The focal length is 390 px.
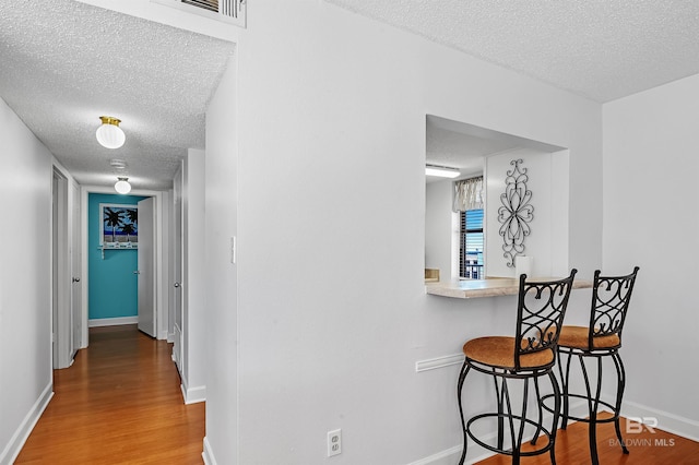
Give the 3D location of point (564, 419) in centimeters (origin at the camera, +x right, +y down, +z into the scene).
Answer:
(151, 132, 272)

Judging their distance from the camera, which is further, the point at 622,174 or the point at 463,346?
the point at 622,174

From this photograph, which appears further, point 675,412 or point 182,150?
point 182,150

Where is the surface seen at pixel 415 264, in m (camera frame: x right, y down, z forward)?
(0.37, 0.18, 2.15)

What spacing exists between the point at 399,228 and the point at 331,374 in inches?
32.7

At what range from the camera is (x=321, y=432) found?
1854mm

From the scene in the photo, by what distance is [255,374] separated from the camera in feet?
5.60

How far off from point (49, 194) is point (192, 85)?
225cm

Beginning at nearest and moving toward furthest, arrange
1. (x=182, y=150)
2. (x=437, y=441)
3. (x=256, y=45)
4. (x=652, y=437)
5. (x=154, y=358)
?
(x=256, y=45) < (x=437, y=441) < (x=652, y=437) < (x=182, y=150) < (x=154, y=358)

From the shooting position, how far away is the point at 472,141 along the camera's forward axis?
139 inches

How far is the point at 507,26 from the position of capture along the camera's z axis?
2.06 meters

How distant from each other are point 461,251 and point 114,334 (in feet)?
17.8

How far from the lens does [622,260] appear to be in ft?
9.95

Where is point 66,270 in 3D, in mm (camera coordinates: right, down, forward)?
(-3197, 425, 4352)

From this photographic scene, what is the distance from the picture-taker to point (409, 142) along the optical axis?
2.15 meters

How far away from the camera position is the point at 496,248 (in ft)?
12.2

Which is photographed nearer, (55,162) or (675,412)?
(675,412)

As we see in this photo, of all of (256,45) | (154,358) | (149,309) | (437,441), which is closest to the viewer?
(256,45)

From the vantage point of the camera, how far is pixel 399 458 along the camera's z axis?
2072 millimetres

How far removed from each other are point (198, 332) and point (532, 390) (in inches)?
107

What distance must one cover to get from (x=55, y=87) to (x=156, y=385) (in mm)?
2794

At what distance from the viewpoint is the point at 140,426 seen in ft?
9.53

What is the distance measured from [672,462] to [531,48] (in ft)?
8.79
